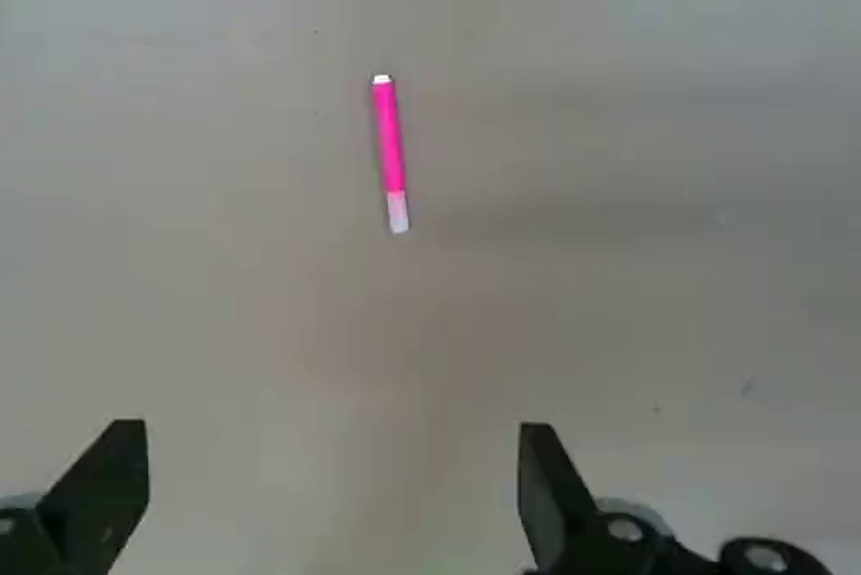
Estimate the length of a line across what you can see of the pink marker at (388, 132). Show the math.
Actual size ≈ 13.4 cm
Opposite edges: (382, 75), (399, 232)
Size in the image = √((399 - 382)² + (232 - 75)²) = 158 px
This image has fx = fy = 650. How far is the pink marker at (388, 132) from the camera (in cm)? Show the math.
Distance from the camera = focal length × actual size / size in the image = 650 × 13.4 / 158 = 55.1 cm
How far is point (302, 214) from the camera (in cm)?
56.3
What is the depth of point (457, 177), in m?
0.55
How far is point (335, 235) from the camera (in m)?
0.57
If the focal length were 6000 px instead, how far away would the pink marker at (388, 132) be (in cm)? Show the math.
Distance from the camera = focal length × actual size / size in the image = 6000 × 13.4 / 158 = 508.9 cm
